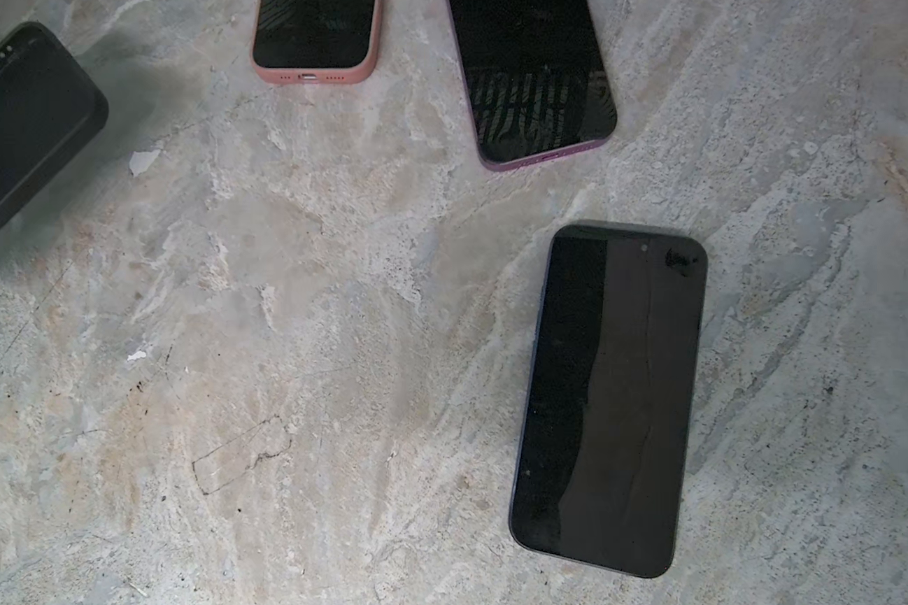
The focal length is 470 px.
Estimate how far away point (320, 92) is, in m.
0.28
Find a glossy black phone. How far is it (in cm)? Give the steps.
Position in the image: (625, 289)
Edges: (588, 562), (631, 231)
Size in pixels = sqrt((631 - 588)**2 + (562 - 231)**2) = 334 px
Physical size ~ 14.5 cm
Depth = focal length * physical size / size in pixels = 470 * 14.5 / 334 = 20.4 cm
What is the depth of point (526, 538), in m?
0.22
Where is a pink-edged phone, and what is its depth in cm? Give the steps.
Position in the image: (322, 0)
Edges: (258, 18), (381, 19)
Size in pixels = sqrt((381 - 258)**2 + (19 - 18)**2) = 123 px
Physical size ~ 7.4 cm
Depth = focal length * physical size / size in pixels = 470 * 7.4 / 123 = 28.3 cm
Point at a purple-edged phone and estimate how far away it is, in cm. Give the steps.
Position in the image: (536, 82)
Edges: (461, 64), (595, 37)
Size in pixels = sqrt((595 - 461)**2 + (64 - 37)**2) = 137 px
Physical size ~ 7.0 cm
Depth = focal length * physical size / size in pixels = 470 * 7.0 / 137 = 24.0 cm
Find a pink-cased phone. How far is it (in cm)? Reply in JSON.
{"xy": [280, 75], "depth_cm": 27.3}
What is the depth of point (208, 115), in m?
0.28
